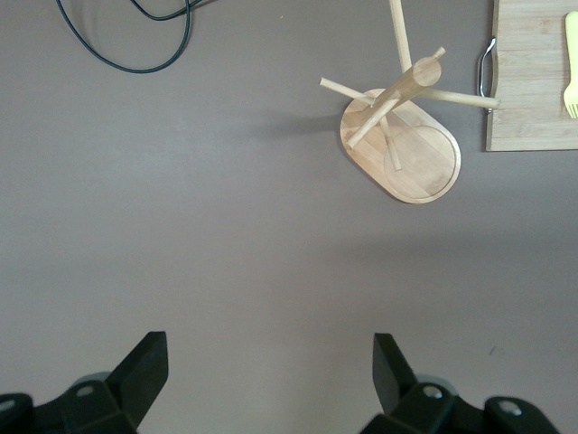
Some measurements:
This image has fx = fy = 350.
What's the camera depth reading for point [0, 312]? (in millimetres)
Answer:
643 mm
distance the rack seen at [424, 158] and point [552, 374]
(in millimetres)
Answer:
468 mm
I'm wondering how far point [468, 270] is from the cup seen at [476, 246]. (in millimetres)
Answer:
No cup in view
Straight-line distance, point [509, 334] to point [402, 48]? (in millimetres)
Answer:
563 mm
